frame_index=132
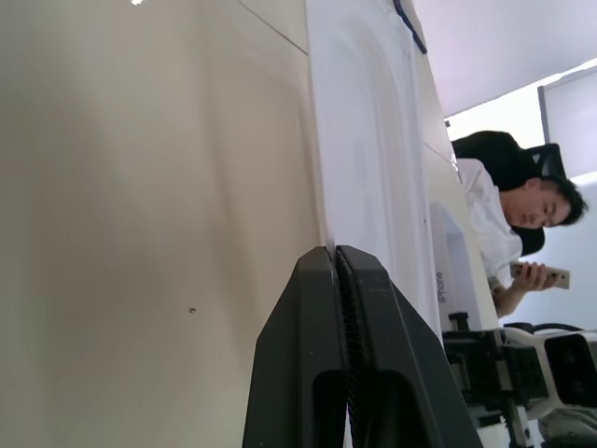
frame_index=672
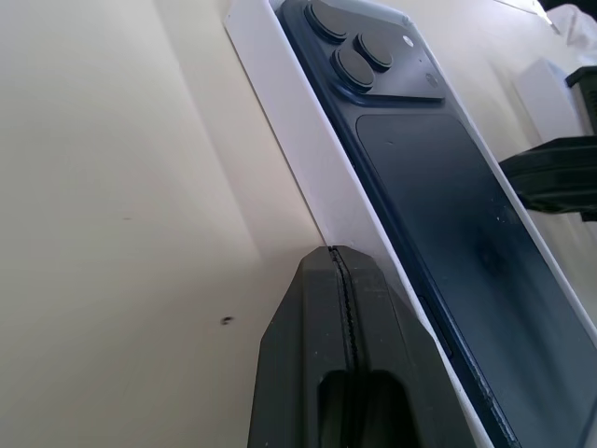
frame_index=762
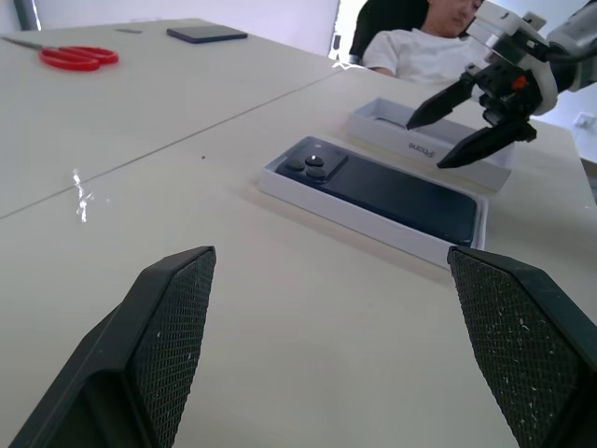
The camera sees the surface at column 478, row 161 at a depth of 37.1 centimetres.
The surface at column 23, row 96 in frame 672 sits 8.2 centimetres from the camera.
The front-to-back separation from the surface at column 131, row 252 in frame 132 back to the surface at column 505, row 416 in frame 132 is 13.0 centimetres.
